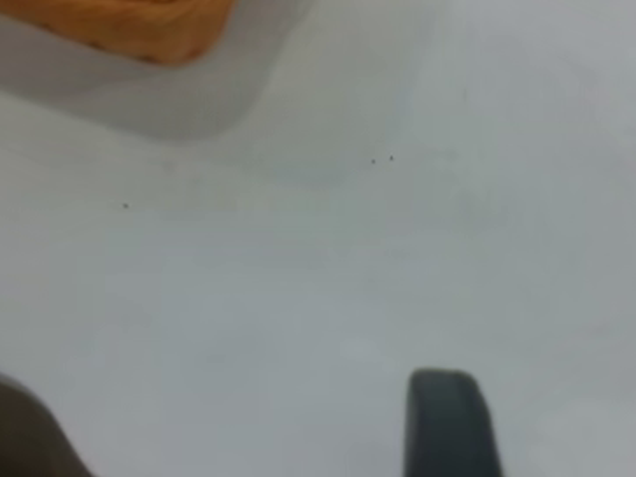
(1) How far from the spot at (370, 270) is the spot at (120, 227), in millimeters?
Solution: 112 millimeters
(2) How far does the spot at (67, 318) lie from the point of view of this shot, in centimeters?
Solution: 45.2 centimeters
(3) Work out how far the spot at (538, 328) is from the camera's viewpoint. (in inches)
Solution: 18.2 inches
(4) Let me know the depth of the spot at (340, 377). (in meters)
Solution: 0.449 meters
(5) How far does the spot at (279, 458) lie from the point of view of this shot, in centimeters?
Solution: 43.5 centimeters
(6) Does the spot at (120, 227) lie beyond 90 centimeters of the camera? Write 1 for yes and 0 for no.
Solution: 0
